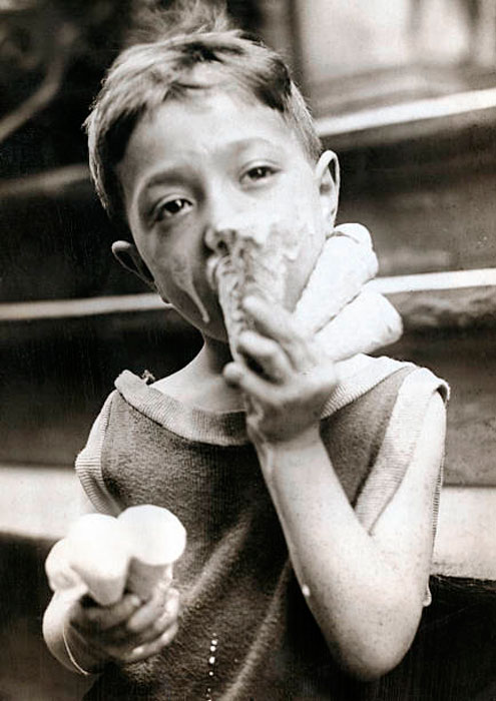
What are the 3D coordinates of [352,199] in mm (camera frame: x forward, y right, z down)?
(592, 76, -109)

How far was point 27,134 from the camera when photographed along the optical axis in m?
0.67

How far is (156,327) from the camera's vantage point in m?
0.65

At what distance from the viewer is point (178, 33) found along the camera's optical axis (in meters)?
0.58

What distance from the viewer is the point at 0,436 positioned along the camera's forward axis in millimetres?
717

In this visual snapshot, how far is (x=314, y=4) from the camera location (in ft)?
1.90

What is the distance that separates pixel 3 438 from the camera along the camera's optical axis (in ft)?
2.35

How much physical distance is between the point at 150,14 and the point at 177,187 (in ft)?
0.53

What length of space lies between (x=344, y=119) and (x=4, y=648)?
521 millimetres

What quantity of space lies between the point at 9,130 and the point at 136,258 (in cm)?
17

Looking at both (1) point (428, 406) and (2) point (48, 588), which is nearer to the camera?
(1) point (428, 406)

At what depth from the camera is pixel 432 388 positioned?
0.54m

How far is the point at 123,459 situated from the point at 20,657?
22cm

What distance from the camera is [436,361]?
59cm

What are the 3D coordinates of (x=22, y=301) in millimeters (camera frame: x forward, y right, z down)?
(699, -193, -42)

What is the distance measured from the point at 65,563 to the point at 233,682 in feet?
0.48

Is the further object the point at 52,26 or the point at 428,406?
the point at 52,26

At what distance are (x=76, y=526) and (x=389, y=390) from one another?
8.7 inches

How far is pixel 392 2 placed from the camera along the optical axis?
0.56 meters

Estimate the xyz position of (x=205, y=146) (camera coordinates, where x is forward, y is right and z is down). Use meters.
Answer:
(0.52, -0.03, -0.13)

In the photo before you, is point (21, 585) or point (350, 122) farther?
point (21, 585)
